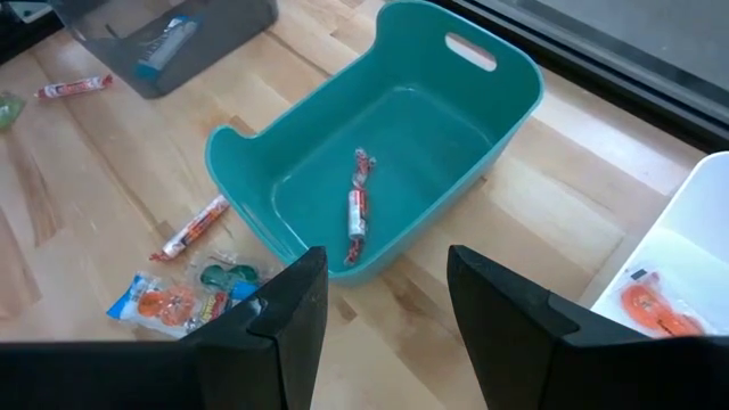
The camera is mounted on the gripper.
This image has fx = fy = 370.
The horizontal and vertical correction to target the teal plastic tray at pixel <414, 104> is 3.4 centimeters to the right and 2.1 centimeters up.
The forward distance from the fingertips along the gripper's pointing direction to the teal plastic tray at pixel <414, 104> is 24.3 centimeters.
